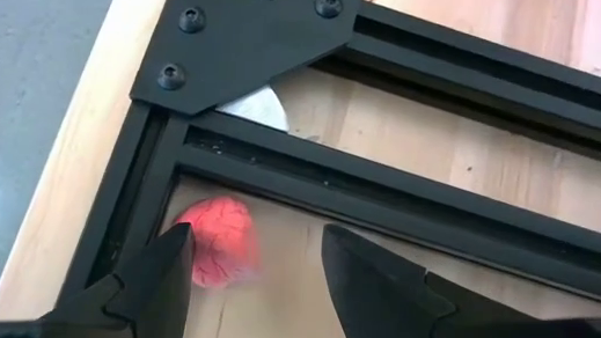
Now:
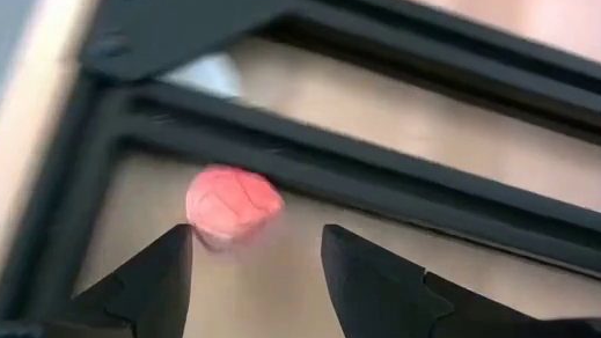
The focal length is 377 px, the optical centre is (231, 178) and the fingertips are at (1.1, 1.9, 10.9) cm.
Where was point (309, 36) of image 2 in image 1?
[362, 68]
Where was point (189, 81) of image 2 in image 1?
[242, 113]
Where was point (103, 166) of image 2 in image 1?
[160, 193]
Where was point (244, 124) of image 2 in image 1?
[293, 154]
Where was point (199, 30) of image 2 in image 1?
[255, 65]
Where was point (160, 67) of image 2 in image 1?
[216, 102]
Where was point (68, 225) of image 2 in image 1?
[128, 249]
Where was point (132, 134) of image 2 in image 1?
[187, 164]
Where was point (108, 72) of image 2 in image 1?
[166, 105]
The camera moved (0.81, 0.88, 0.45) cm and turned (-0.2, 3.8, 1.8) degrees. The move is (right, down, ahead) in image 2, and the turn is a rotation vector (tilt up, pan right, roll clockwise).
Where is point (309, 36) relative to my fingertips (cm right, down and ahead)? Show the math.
In image 1: (362, 68)
Lens distortion: small
Corrected for the turn = (362, 68) rotated by (0.2, -3.8, -1.8) degrees = (331, 65)
Disparity in y = 65 - 36 = 29 px
Pixels from centre = 65 - 178 = -113 px
Depth = (focal length * move down - pixels from centre * move ahead) / disparity = (377 * 0.88 - (-113) * 0.45) / 29 = (331.76 - (-50.85)) / 29 = 382.61 / 29 = 13.2 cm
Right of the camera = (x - centre x) * depth / focal length = (309 - 231) * 13.2 / 377 = 2.7 cm
Down from the camera = (y - centre y) * depth / focal length = (36 - 178) * 13.2 / 377 = -5.0 cm
Offset = (right, down, depth) - fingertips = (2.7, -5.0, 13.2) - (1.1, 1.9, 10.9) = (1.6, -6.9, 2.3) cm
Is that point where the fingertips would close? no
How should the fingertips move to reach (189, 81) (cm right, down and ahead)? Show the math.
In image 1: (242, 113)
Lens distortion: small
Corrected for the turn = (242, 113) rotated by (0.2, -3.8, -1.8) degrees = (215, 112)
Disparity in y = 112 - 81 = 31 px
Pixels from centre = 112 - 178 = -66 px
Depth = (focal length * move down - pixels from centre * move ahead) / disparity = (377 * 0.88 - (-66) * 0.45) / 31 = (331.76 - (-29.7)) / 31 = 361.46 / 31 = 11.7 cm
Right of the camera = (x - centre x) * depth / focal length = (189 - 231) * 11.7 / 377 = -1.3 cm
Down from the camera = (y - centre y) * depth / focal length = (81 - 178) * 11.7 / 377 = -3.0 cm
Offset = (right, down, depth) - fingertips = (-1.3, -3.0, 11.7) - (1.1, 1.9, 10.9) = (-2.4, -4.9, 0.8) cm
Is that point where the fingertips would close? no
